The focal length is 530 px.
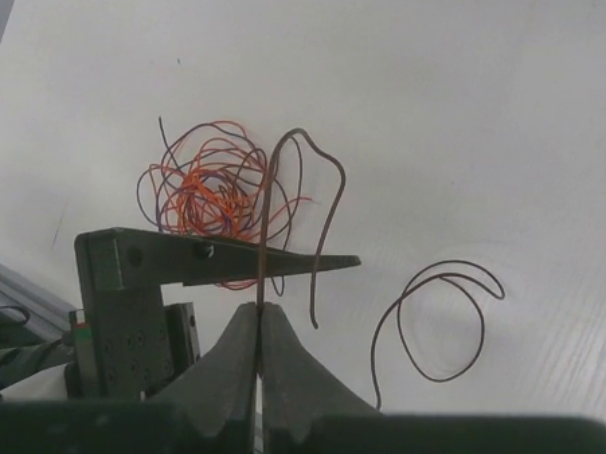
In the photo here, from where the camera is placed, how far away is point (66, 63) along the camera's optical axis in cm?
58.8

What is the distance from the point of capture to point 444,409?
1.249 ft

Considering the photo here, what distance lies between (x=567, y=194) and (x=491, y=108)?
0.272 feet

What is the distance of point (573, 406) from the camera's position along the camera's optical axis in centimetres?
35.3

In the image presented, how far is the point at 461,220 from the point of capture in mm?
398

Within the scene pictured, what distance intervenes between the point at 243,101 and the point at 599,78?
0.910ft

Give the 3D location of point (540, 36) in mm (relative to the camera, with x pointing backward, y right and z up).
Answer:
(-400, 171, 137)

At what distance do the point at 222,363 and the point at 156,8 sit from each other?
0.535 m

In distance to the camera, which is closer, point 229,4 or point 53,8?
point 229,4

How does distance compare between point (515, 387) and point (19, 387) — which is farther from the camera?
point (515, 387)

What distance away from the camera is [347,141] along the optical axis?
1.449ft

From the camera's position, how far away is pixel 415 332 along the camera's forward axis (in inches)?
15.60

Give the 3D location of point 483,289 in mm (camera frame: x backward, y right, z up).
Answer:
(-384, 128, -44)

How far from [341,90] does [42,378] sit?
1.111 feet

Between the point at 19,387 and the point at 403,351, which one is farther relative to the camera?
the point at 403,351

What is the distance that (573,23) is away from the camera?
39.4cm

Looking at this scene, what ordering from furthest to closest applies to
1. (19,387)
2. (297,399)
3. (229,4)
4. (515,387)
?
(229,4) → (515,387) → (19,387) → (297,399)

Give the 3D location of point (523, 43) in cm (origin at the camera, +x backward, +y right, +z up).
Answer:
(-40.4, 16.0, 13.4)

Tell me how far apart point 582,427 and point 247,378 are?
2.49 inches

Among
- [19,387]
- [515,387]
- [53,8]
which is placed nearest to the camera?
[19,387]

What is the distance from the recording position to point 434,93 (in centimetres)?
42.2

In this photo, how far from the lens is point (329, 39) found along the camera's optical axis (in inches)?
18.26

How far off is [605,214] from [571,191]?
0.025 metres
